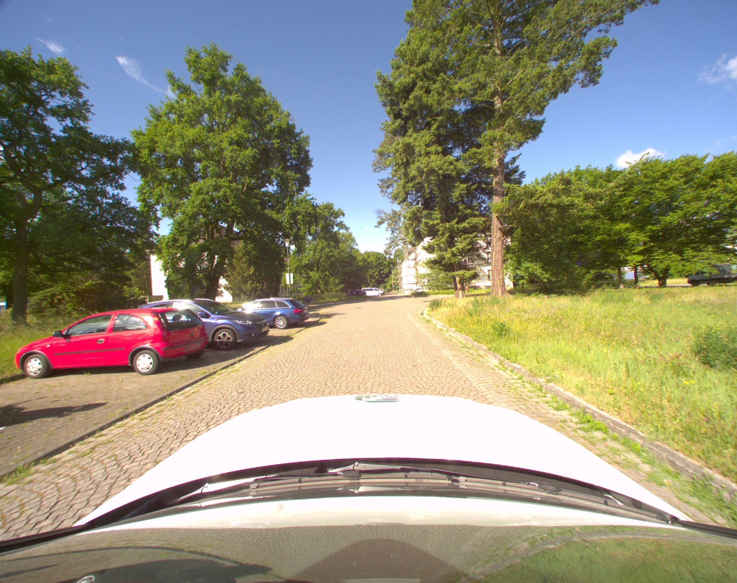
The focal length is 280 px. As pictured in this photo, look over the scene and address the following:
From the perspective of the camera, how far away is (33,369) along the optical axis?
6108 mm

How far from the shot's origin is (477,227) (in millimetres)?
20376

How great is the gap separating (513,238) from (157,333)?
25.0 m

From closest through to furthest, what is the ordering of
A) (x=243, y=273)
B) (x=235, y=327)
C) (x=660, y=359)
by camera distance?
(x=660, y=359), (x=235, y=327), (x=243, y=273)

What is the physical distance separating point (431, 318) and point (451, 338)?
4911mm

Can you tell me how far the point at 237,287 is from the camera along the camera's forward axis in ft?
150

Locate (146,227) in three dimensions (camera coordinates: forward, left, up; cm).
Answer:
(1920, 1581, 431)

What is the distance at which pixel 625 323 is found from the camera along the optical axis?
275 inches

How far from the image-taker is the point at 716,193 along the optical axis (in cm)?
1825

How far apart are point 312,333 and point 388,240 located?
14.9 m

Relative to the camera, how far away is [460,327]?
30.7 feet

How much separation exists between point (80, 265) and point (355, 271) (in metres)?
58.4

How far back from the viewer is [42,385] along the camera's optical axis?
586 cm

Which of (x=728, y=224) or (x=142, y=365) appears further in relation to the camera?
(x=728, y=224)

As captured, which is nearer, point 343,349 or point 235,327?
point 343,349

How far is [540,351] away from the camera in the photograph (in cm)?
526

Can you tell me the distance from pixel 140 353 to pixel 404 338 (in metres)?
6.66

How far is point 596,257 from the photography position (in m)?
25.6

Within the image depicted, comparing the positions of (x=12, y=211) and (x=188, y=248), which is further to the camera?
(x=188, y=248)

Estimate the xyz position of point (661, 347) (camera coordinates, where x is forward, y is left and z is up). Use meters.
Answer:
(4.77, -4.98, -0.97)

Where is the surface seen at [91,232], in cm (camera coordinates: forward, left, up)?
(1931, 1976, 399)

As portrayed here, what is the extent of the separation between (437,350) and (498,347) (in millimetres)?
1442

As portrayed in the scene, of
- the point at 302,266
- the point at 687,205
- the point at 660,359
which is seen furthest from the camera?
the point at 302,266
